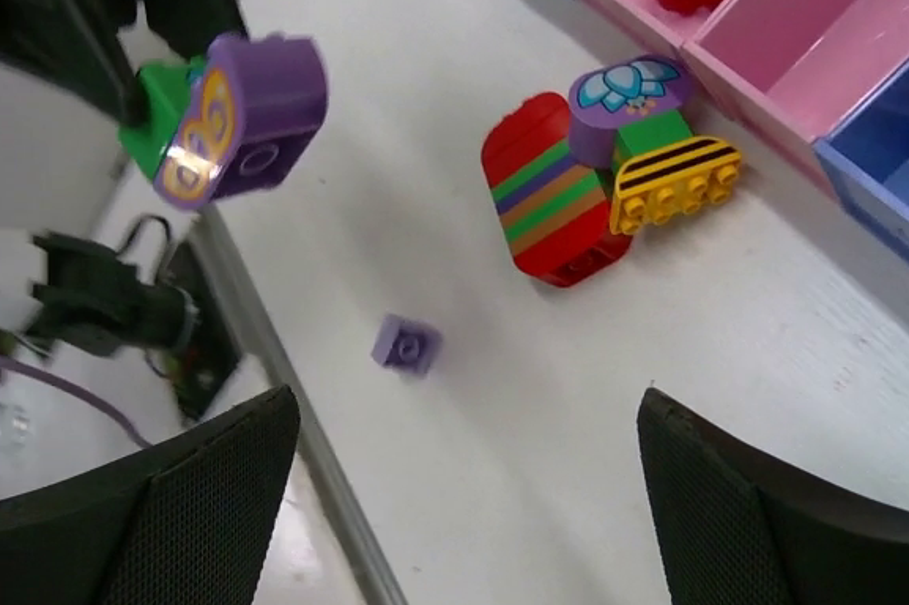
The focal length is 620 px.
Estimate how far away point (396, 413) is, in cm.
43.2
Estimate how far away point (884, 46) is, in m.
0.278
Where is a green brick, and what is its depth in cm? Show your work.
Position in the image: (662, 129)
Endpoints: (615, 150), (684, 119)
Apparent size = sqrt((684 - 615)**2 + (150 - 119)**2) = 76 px
True size ~ 3.6 cm
Depth = focal length * true size / apparent size = 620 * 3.6 / 76 = 29.4 cm
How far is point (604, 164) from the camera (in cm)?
32.3
